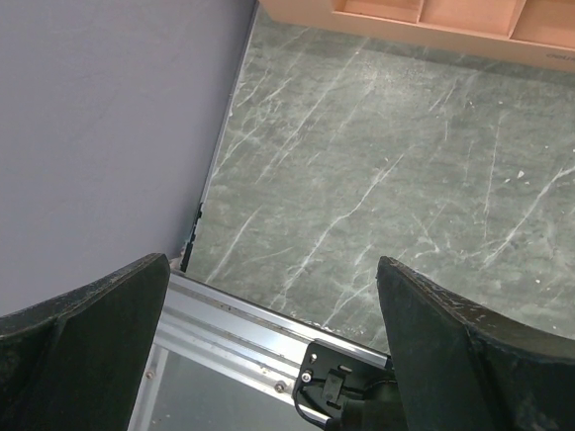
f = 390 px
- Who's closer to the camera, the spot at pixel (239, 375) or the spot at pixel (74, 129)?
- The spot at pixel (74, 129).
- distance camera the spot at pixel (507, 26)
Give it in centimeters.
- 34.9 centimetres.
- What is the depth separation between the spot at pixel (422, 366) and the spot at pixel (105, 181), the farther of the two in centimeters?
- 22.9 centimetres.
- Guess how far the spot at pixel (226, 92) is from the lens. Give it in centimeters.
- 46.5 centimetres.
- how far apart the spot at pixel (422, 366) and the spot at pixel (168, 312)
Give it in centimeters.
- 41.0 centimetres.
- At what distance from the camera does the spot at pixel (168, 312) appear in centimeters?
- 46.4 centimetres.
